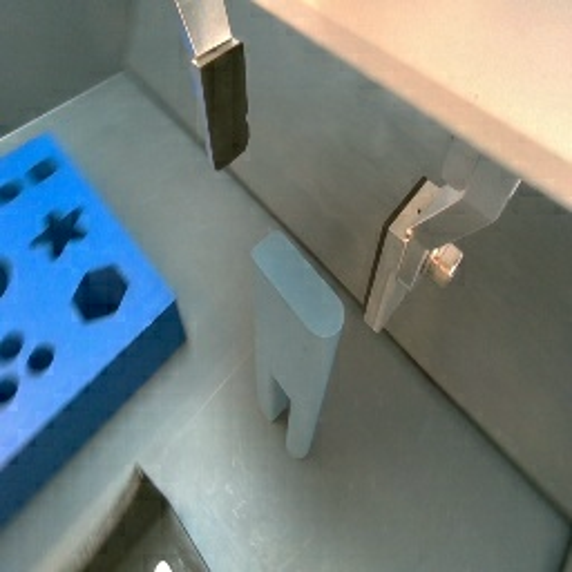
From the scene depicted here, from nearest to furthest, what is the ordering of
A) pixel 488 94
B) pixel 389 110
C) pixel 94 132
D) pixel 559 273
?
1. pixel 488 94
2. pixel 559 273
3. pixel 389 110
4. pixel 94 132

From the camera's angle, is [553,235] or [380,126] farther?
[380,126]

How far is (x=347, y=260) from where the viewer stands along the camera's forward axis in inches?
13.33

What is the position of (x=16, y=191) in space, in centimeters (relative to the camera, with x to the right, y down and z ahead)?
(-25.6, -6.9, 33.6)

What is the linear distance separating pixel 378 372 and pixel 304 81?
0.746 feet

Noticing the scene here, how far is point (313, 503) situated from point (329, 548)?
0.081 ft

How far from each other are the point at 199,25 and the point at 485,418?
0.296 m

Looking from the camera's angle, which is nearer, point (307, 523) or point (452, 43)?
point (452, 43)

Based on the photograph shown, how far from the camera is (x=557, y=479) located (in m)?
0.258

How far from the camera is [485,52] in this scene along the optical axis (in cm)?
6.4

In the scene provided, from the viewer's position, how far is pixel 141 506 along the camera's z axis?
21.5 cm

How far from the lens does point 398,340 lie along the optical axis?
31.6 centimetres

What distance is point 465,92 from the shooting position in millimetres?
67

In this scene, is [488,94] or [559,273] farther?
[559,273]

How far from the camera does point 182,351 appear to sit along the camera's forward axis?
314mm

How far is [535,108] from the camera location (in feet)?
0.199

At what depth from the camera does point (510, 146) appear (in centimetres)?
6.5

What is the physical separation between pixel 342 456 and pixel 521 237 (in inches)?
7.35

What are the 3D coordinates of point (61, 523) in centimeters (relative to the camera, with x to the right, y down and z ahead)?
(-15.8, 13.0, 25.1)

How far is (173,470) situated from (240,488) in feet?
0.175

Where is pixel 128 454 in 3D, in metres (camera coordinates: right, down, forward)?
(-0.119, 0.100, 0.273)

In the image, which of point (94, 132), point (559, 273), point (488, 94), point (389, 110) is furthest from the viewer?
point (94, 132)

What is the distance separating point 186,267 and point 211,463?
0.495 feet
